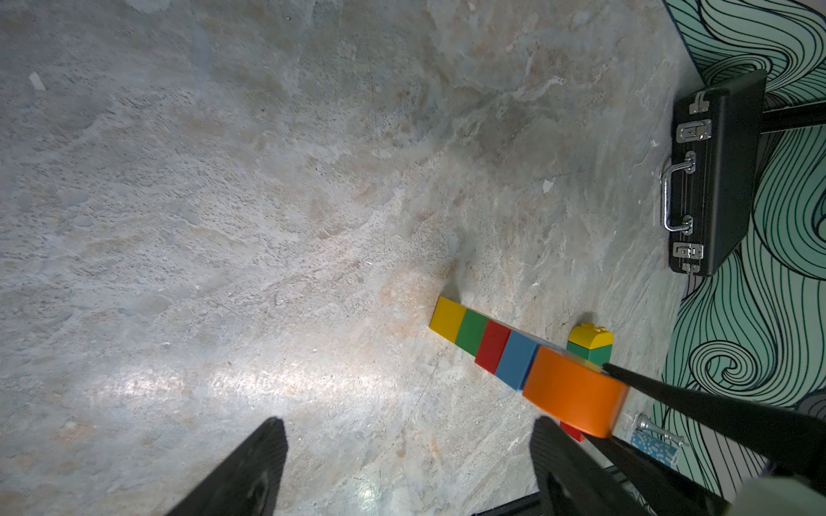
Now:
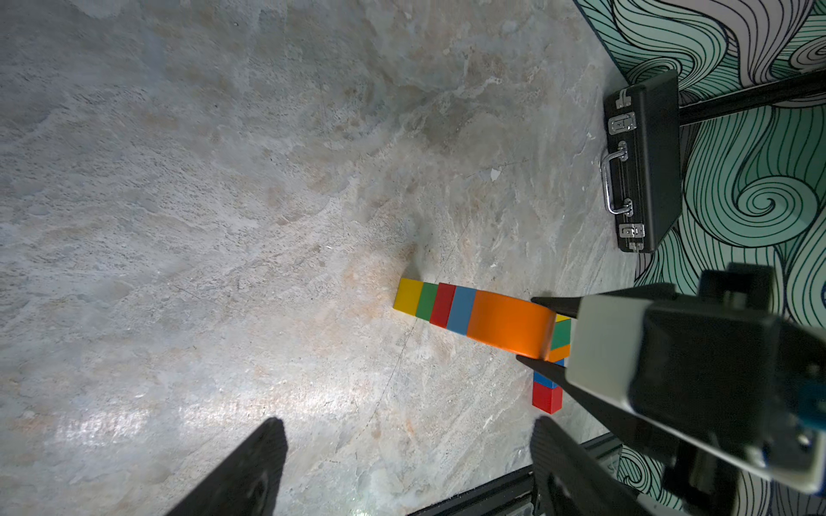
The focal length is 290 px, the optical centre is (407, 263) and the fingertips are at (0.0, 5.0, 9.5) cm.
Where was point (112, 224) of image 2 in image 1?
[153, 236]
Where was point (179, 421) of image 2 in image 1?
[211, 435]
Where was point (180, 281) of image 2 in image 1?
[218, 295]
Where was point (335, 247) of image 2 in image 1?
[375, 263]
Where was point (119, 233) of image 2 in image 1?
[160, 246]
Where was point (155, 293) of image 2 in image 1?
[193, 308]
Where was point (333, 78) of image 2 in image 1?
[386, 79]
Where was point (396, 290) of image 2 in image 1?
[433, 308]
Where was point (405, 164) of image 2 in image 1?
[453, 174]
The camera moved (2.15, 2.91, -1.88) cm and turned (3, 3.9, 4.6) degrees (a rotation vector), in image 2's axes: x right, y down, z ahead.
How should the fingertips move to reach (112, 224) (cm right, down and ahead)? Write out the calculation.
In image 1: (153, 236)
Lens distortion: small
Corrected for the turn = (153, 236) rotated by (-3, -3.9, -4.6) degrees = (116, 273)
Disparity in y = 273 − 224 = 49 px
Pixels from centre = 273 − 263 = 10 px
Depth = (focal length × move down − pixels from centre × move ahead) ÷ disparity = (290 × 2.91 − 10 × (-1.88)) ÷ 49 = (843.9 − (-18.8)) ÷ 49 = 862.7 ÷ 49 = 17.6 cm
Right of the camera = (x − centre x) × depth ÷ focal length = (112 − 407) × 17.6 ÷ 290 = -17.9 cm
Down from the camera = (y − centre y) × depth ÷ focal length = (224 − 263) × 17.6 ÷ 290 = -2.4 cm
From the fingertips = (right, down, depth) − fingertips = (-17.9, -2.4, 17.6) − (0.0, 5.0, 9.5) = (-17.9, -7.4, 8.1) cm
Between the fingers? no
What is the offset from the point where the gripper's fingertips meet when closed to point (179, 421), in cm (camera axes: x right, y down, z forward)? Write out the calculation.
In image 1: (211, 435)
Lens distortion: small
Corrected for the turn = (211, 435) rotated by (-3, -3.9, -4.6) degrees = (190, 483)
Disparity in y = 483 − 421 = 62 px
Pixels from centre = 483 − 263 = 220 px
Depth = (focal length × move down − pixels from centre × move ahead) ÷ disparity = (290 × 2.91 − 220 × (-1.88)) ÷ 62 = (843.9 − (-413.6)) ÷ 62 = 1257.5 ÷ 62 = 20.3 cm
Right of the camera ≈ -16.0 cm
Down from the camera ≈ 10.4 cm
From the fingertips = (right, down, depth) − fingertips = (-16.0, 10.4, 20.3) − (0.0, 5.0, 9.5) = (-16.0, 5.4, 10.8) cm
Between the fingers? no
